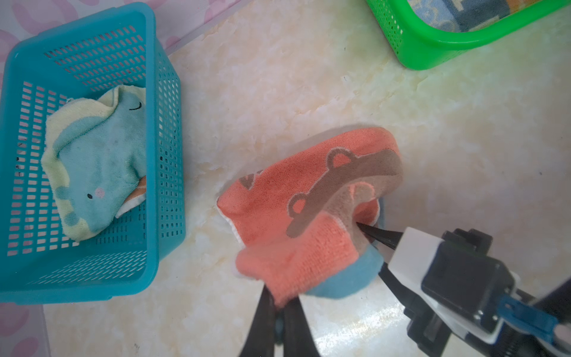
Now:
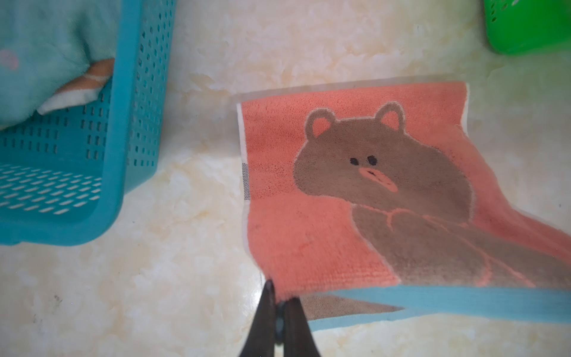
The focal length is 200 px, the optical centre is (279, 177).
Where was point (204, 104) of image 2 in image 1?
[208, 181]
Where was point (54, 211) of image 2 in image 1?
[127, 275]
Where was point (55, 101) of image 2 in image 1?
[123, 208]
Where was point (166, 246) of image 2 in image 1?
[200, 291]
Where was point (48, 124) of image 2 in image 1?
[121, 223]
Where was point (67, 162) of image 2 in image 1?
[133, 245]
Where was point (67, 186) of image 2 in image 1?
[133, 260]
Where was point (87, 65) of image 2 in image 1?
[138, 181]
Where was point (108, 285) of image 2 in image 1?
[167, 329]
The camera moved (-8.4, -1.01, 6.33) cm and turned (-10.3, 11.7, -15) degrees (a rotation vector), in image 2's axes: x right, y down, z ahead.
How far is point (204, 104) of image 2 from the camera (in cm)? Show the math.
Same point in image 1: (208, 181)
Lens distortion: small
Without the rotation = (208, 181) rotated by (10.3, -11.7, 15) degrees = (162, 117)
Shift in x = 162 − 204 = -42 px
Pixels from centre = 162 − 279 = -117 px
Depth = (focal length × move right − pixels from centre × move ahead) / shift = (200 × (-8.4) − (-117) × 6.33) / (-42) = (-1680 − (-740.61)) / (-42) = -939.39 / (-42) = 22.4 cm
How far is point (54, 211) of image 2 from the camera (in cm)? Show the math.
Same point in image 1: (127, 275)
Lens distortion: small, but non-square pixels can throw off triangulation
Depth by eye ≈ 14.2 cm
